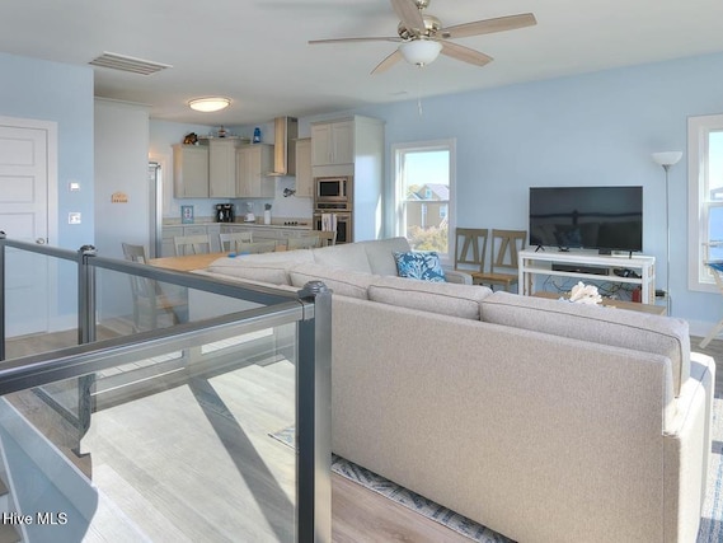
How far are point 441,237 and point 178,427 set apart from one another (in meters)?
5.66

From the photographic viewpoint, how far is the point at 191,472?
1.52m

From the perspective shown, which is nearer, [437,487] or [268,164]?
[437,487]

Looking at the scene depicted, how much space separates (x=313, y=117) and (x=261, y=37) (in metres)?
3.80

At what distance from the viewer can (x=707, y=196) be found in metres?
4.93

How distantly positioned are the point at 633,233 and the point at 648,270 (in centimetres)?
46

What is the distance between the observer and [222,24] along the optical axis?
3.86 metres

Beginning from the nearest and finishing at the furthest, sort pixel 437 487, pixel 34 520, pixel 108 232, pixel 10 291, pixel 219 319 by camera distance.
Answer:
1. pixel 219 319
2. pixel 34 520
3. pixel 437 487
4. pixel 10 291
5. pixel 108 232

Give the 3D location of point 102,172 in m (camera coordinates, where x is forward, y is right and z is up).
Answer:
(6.11, -3.15, 1.20)

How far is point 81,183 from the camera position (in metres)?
5.08

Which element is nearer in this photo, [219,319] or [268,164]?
[219,319]

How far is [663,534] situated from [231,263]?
2.48m

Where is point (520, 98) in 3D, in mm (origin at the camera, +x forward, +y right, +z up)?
(5900, 1841, 2006)

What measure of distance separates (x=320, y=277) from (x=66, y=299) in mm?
1229

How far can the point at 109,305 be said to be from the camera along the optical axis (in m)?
2.11

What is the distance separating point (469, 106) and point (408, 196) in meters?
1.45

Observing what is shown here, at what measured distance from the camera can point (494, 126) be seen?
6.14 m

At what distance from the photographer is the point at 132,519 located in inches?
62.0

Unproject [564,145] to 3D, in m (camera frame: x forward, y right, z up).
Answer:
(5.64, 2.25, 1.39)

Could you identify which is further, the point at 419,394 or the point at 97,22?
the point at 97,22

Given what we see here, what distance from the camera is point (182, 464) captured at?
59.4 inches

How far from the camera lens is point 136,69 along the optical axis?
5.06 metres

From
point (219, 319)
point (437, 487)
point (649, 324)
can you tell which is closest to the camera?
point (219, 319)
